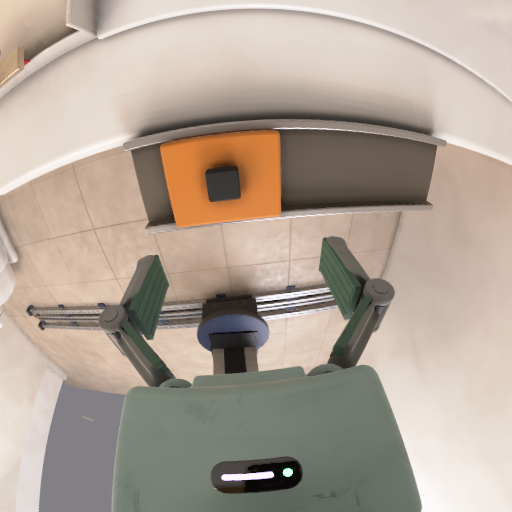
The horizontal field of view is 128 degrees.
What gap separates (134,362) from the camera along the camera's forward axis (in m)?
0.077

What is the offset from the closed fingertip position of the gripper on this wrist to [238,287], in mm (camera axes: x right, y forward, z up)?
(-99, 1261, -190)

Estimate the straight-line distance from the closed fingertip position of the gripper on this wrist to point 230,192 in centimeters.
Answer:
5.6

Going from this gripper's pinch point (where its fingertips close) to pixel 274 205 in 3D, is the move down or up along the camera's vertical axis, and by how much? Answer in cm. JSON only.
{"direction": "up", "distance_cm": 4.5}

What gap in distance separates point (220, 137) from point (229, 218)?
0.218 ft

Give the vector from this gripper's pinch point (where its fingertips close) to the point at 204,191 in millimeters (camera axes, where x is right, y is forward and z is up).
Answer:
(-31, 34, 53)

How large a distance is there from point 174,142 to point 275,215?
10.0 cm

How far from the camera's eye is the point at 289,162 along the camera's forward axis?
0.189m

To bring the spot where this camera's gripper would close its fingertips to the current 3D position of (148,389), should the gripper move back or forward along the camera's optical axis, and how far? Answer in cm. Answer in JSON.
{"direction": "back", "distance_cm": 8.6}

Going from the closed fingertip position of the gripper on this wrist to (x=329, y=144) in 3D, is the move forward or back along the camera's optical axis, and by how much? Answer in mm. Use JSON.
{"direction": "forward", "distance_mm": 46}

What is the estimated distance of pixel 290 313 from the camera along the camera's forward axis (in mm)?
1541

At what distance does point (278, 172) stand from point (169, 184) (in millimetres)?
85

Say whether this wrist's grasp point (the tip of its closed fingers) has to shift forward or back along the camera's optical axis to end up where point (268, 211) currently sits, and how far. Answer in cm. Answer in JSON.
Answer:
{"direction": "forward", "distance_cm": 5.1}

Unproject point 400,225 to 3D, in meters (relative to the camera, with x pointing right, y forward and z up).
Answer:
(0.904, 1.233, 0.191)

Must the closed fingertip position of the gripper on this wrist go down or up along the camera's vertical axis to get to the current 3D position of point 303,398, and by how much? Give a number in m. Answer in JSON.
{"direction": "down", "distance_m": 0.031}

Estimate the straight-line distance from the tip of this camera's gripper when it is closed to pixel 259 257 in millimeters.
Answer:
1148

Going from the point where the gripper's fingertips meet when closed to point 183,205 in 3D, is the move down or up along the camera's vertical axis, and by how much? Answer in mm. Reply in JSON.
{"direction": "up", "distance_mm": 44}

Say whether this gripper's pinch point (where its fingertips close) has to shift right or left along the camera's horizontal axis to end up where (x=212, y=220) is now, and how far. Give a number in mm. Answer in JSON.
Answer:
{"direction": "left", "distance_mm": 27}

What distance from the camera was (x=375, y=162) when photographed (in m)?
0.194

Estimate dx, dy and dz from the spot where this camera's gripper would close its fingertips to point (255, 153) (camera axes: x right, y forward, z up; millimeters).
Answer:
(8, 22, 79)
